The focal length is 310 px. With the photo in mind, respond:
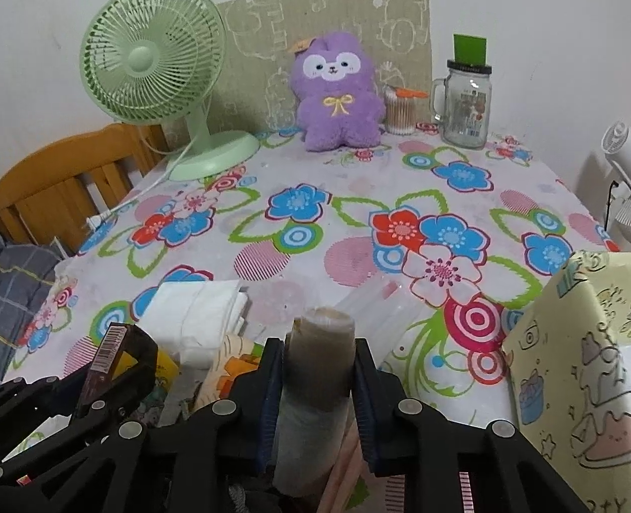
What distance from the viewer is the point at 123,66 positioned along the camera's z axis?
288mm

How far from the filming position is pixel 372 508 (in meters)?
0.124

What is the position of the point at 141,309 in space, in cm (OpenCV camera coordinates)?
(-16.4, 4.9, 25.7)

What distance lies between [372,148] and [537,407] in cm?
41.8

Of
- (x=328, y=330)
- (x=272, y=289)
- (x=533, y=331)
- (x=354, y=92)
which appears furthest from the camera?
(x=354, y=92)

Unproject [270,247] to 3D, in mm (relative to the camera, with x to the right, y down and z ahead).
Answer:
(-43, -9, 299)

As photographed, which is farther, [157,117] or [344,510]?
[157,117]

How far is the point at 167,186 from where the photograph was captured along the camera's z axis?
0.453 m

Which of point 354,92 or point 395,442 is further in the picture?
point 354,92

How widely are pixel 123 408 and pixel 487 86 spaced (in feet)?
1.806

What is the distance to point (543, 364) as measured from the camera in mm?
121

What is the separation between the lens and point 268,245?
30.3 centimetres

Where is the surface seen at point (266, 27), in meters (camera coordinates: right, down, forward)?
(-0.089, -0.422, 0.449)

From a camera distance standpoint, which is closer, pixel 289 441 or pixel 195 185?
pixel 289 441

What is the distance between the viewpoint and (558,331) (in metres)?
0.112

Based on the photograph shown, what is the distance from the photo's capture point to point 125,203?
433 millimetres

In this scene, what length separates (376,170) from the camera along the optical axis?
0.397 meters

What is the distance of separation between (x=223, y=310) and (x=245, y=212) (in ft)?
0.566

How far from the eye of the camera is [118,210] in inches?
16.73

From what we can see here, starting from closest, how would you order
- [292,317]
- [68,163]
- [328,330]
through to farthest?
1. [328,330]
2. [292,317]
3. [68,163]

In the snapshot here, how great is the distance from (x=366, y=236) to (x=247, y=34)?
461mm

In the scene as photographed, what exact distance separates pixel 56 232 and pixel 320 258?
0.927 metres

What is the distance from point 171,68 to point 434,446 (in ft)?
1.435
